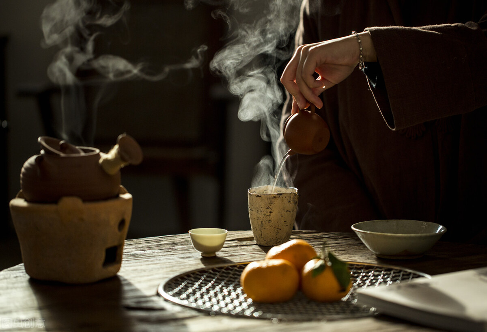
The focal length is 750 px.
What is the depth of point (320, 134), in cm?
104.3
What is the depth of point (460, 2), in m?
1.31
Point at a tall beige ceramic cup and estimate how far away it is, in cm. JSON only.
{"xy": [272, 214], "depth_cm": 109.1}
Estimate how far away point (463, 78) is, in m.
1.09
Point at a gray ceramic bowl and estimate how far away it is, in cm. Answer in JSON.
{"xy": [398, 237], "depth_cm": 96.2}
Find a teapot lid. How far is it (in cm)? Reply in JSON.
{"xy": [57, 146], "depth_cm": 92.0}
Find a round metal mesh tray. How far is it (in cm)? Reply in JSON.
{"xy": [235, 301], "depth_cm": 81.5}
